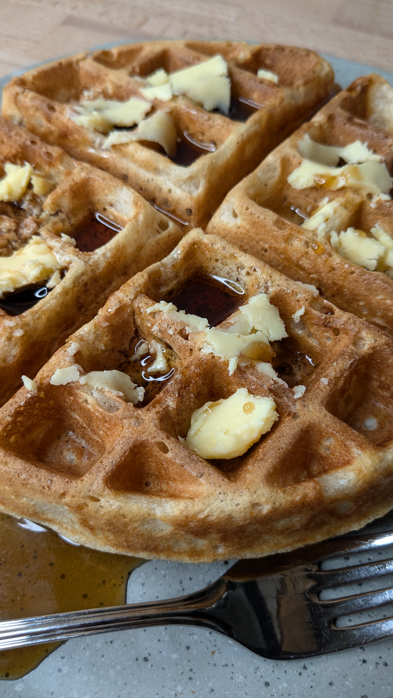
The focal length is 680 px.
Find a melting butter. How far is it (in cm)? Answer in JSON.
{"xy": [230, 425], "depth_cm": 20.6}
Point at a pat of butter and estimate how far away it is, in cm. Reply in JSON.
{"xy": [342, 177], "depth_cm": 25.6}
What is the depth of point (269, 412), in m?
0.205
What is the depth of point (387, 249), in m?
0.243
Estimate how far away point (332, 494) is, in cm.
20.5
